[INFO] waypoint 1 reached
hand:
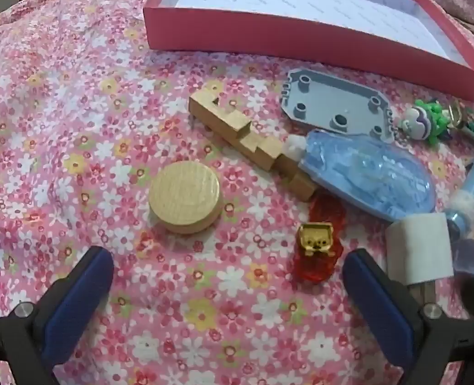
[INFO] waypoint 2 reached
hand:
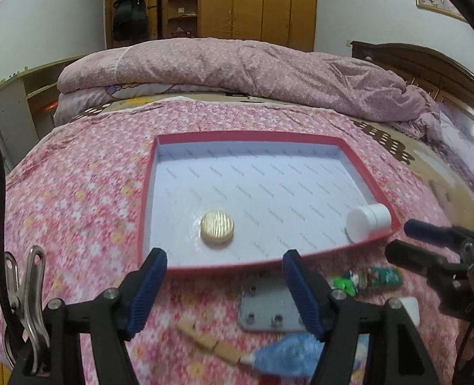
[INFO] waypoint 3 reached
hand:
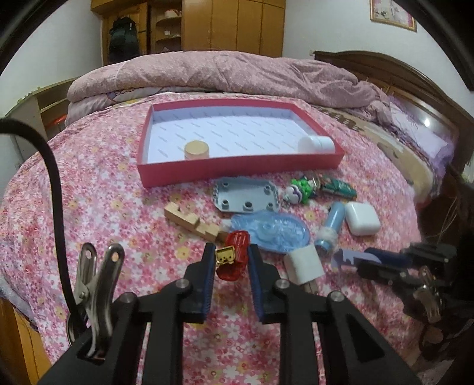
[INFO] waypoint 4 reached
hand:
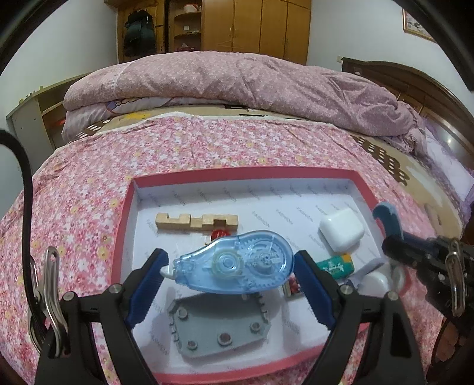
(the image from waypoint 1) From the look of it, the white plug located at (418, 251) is 91 millimetres from the camera.
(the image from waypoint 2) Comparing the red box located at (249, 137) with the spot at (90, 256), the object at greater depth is the red box located at (249, 137).
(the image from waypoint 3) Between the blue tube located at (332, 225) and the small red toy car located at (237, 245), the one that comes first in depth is the small red toy car.
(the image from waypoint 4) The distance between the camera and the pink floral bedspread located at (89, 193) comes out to 194 millimetres.
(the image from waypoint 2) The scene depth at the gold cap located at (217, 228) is 186 millimetres.
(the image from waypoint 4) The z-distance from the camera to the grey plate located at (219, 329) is 102 millimetres.
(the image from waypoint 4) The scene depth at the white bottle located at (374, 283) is 111 millimetres.
